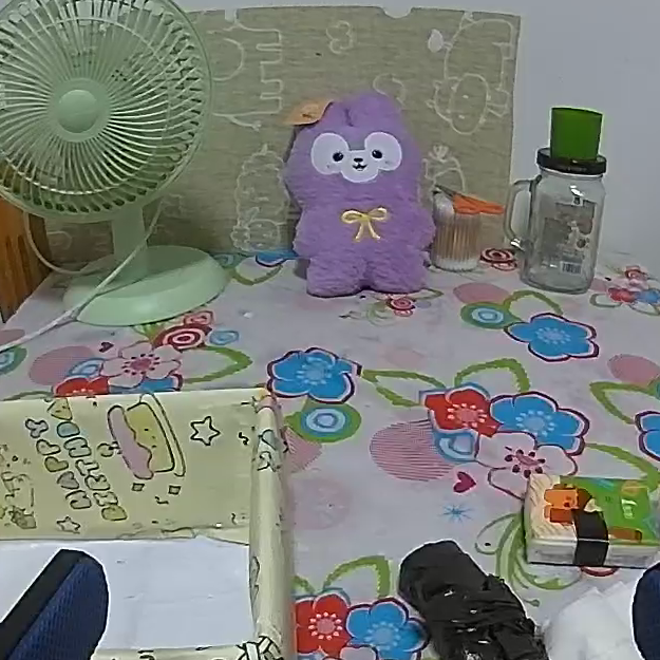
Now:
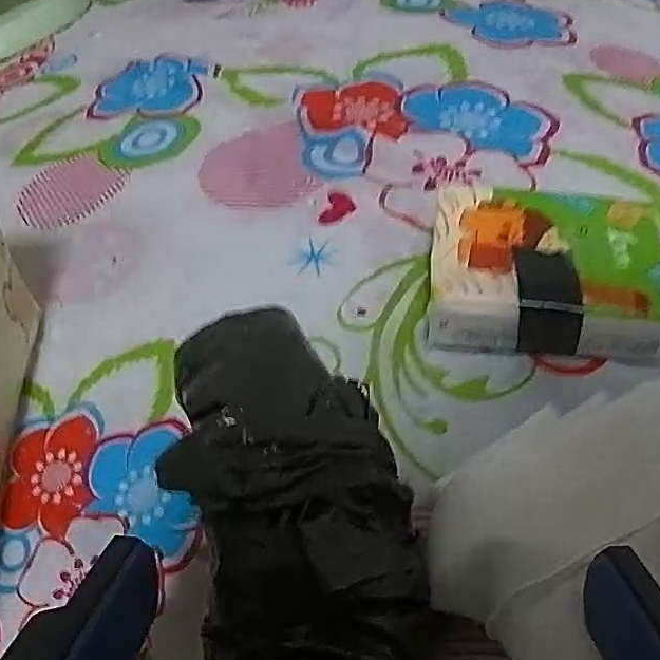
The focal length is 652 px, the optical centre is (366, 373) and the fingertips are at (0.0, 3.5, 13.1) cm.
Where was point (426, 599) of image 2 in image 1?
out of view
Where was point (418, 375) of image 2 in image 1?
[522, 578]
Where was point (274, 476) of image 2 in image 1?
[478, 615]
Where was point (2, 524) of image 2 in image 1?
[297, 650]
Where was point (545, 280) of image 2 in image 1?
[589, 527]
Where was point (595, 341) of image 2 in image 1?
[614, 558]
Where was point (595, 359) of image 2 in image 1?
[613, 567]
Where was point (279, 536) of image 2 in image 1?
[486, 640]
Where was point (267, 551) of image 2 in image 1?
[482, 646]
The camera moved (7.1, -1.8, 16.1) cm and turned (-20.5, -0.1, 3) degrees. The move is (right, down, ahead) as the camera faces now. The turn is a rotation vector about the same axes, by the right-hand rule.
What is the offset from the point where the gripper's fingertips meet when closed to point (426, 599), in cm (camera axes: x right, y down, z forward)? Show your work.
Same point in image 1: out of view, so can't triangulate
Depth ≈ 12.0 cm
Right of the camera ≈ 1.1 cm
Down from the camera ≈ 4.4 cm
From the fingertips = (right, down, depth) − fingertips = (1.1, 4.4, 12.0) − (0.0, 3.5, 13.1) = (1.1, 0.9, -1.1) cm
Would closing now pinch that exact spot? yes
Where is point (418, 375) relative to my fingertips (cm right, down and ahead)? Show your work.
Same point in image 1: (522, 578)
Lens distortion: too large to triangulate
Depth ≈ 18.4 cm
Right of the camera = (x − centre x) × depth / focal length = (418 − 366) × 18.4 / 652 = 1.5 cm
Down from the camera = (y − centre y) × depth / focal length = (375 − 373) × 18.4 / 652 = 0.1 cm
From the fingertips = (right, down, depth) − fingertips = (1.5, 0.1, 18.4) − (0.0, 3.5, 13.1) = (1.5, -3.4, 5.3) cm
Would closing now pinch that exact spot? no
